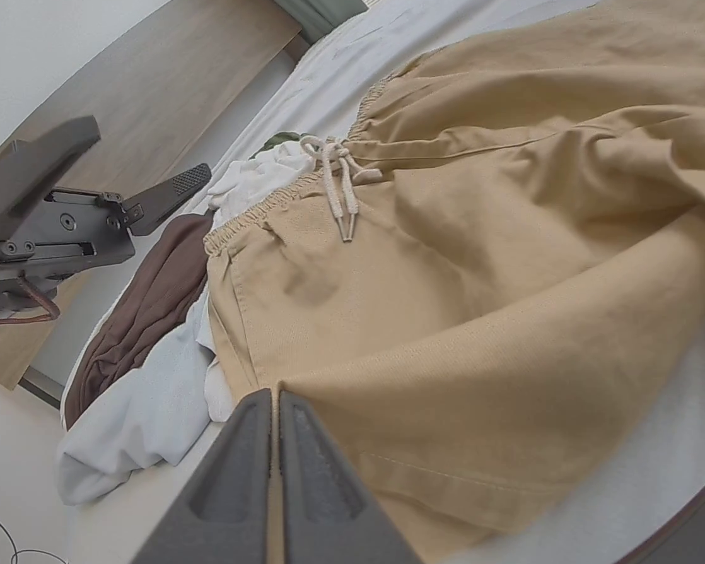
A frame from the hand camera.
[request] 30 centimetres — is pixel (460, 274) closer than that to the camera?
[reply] yep
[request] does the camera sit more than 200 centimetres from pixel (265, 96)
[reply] nope
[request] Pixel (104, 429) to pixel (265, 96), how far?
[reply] ~108 centimetres
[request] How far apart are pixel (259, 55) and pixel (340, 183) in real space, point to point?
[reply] ~98 centimetres
